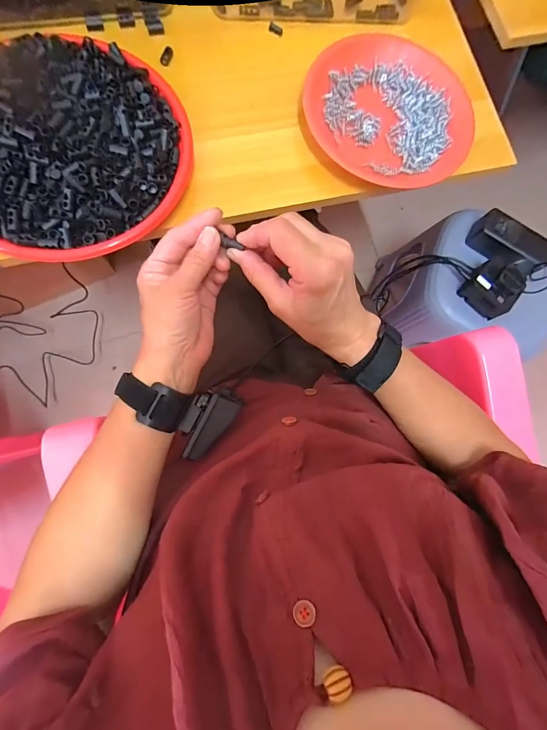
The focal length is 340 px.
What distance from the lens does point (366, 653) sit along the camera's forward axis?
0.176 m

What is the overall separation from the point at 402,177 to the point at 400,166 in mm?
18

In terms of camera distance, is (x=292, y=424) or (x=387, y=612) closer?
(x=387, y=612)

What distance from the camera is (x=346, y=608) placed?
0.192 metres

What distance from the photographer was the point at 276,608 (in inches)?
7.68

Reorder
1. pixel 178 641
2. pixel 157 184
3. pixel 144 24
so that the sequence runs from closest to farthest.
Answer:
pixel 178 641, pixel 157 184, pixel 144 24

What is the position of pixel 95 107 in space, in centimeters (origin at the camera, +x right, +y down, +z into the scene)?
(-16.7, -24.1, 31.8)

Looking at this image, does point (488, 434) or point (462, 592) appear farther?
point (488, 434)

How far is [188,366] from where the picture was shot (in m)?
0.283

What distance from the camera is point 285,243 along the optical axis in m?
0.237

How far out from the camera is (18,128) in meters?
0.306

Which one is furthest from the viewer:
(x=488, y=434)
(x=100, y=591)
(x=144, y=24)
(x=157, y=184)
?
(x=144, y=24)

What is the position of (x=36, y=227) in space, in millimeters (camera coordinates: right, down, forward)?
(-215, -124, 308)

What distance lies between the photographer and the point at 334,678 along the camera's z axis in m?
0.166

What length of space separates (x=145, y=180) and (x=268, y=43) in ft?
0.860

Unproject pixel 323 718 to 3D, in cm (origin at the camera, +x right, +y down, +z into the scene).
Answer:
(2.3, 16.2, 15.6)

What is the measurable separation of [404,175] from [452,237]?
31.3cm

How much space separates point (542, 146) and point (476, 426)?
132.6cm

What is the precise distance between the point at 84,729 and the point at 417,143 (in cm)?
55.3

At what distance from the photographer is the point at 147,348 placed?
0.273 meters

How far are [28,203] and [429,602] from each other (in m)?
0.427

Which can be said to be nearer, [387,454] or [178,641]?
[178,641]

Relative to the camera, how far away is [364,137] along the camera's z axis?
38.8cm
